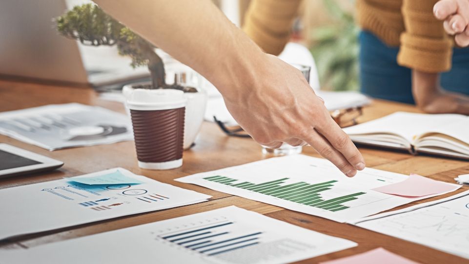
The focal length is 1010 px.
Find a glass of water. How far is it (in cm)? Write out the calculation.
Position in the image: (285, 145)
Opposite edges: (280, 155), (306, 65)
Size in pixels = sqrt((306 - 280)^2 + (155 - 65)^2) = 94 px
Physical size: about 12.1 cm
Distance = focal length * physical size / size in pixels = 1010 * 12.1 / 94 = 130.0 cm
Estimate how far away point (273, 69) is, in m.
1.092
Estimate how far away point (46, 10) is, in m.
1.717
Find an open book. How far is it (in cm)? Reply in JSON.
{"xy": [458, 135], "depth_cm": 127.9}
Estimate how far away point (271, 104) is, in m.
1.092
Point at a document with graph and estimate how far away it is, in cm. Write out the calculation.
Position in the image: (307, 186)
Opposite edges: (175, 179), (457, 188)
Size in pixels = sqrt((457 - 175)^2 + (188 - 179)^2) = 282 px
Physical size: about 31.8 cm
Distance = focal length * physical size / size in pixels = 1010 * 31.8 / 282 = 113.9 cm
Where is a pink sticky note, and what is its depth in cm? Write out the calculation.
Position in the image: (417, 186)
Opposite edges: (373, 189), (459, 185)
Size in pixels = sqrt((459 - 373)^2 + (189 - 185)^2) = 86 px
Physical size: about 9.6 cm
Distance = focal length * physical size / size in pixels = 1010 * 9.6 / 86 = 112.7 cm
